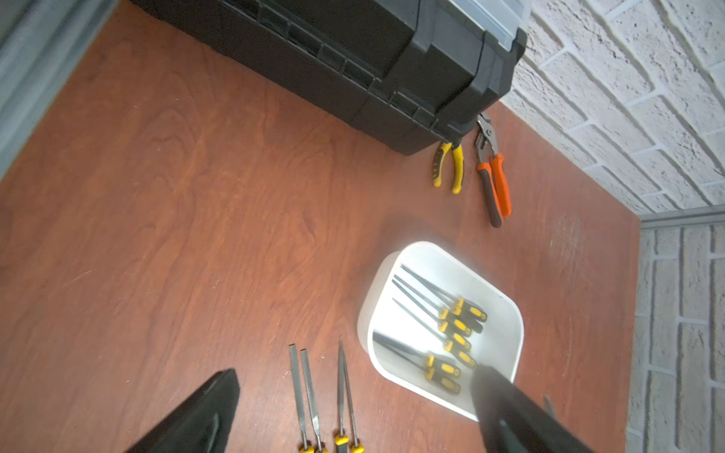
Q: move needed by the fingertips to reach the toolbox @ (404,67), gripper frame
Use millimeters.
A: right: 46 millimetres, then up: 112 millimetres, then forward: 226 millimetres
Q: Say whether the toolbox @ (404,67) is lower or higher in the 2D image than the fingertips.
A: higher
